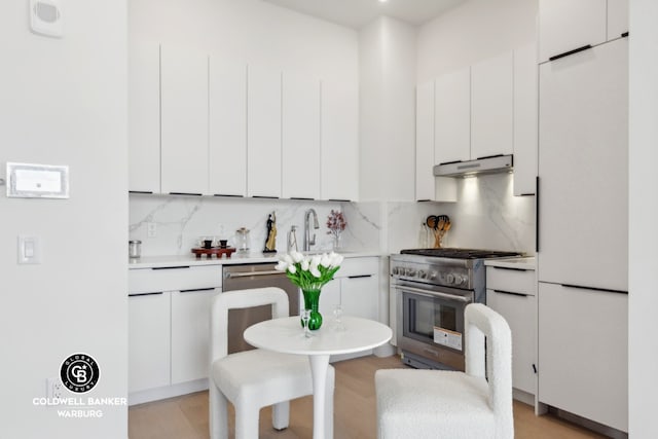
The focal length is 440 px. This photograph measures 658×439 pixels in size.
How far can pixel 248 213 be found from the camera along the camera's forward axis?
393 cm

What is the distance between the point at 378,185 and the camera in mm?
4004

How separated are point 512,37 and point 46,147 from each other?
3.31 meters

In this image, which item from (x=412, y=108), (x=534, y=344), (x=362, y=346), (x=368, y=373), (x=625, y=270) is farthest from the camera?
(x=412, y=108)

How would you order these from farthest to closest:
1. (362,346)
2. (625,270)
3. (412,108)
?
(412,108) > (625,270) > (362,346)

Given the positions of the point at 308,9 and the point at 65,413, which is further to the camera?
the point at 308,9

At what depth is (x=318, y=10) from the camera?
3924 millimetres

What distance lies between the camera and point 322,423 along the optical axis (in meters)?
1.92

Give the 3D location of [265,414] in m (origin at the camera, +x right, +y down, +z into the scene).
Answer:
(-0.40, 1.23, 2.75)

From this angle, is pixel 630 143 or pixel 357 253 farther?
pixel 357 253

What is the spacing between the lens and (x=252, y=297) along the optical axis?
2424 mm

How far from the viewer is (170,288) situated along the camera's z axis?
2975mm

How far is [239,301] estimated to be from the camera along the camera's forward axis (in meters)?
2.37

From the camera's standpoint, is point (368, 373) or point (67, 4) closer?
point (67, 4)

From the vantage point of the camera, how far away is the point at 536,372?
276 centimetres

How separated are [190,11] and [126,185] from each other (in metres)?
2.05

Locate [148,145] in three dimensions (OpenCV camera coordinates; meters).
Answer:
(-1.32, -0.54, 3.19)

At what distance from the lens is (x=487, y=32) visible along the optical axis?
3645mm

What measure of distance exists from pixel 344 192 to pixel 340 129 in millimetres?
605

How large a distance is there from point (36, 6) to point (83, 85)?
1.12 ft

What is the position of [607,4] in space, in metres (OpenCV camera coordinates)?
(1.53, -1.18, 2.39)

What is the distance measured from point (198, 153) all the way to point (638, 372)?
305cm

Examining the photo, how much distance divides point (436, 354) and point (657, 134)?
2.12m
